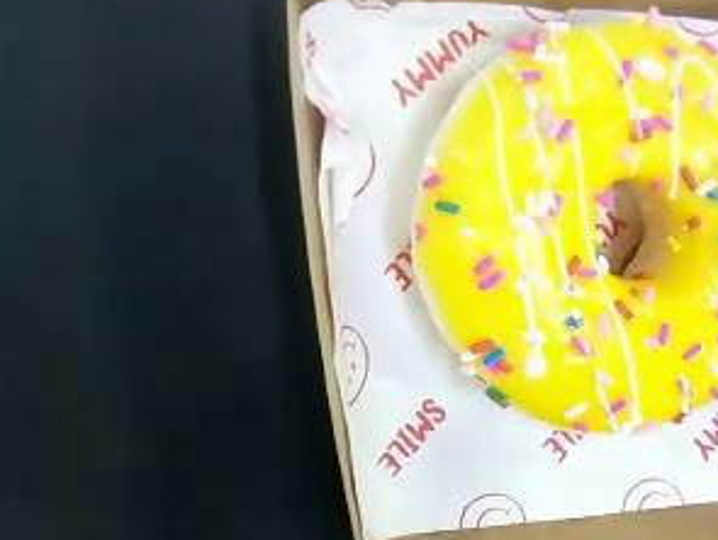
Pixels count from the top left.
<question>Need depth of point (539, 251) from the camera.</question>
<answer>171 millimetres</answer>
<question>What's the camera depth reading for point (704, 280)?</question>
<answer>174 millimetres</answer>
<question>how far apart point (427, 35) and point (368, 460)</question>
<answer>91 millimetres</answer>
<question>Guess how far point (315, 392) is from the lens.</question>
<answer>194 millimetres</answer>
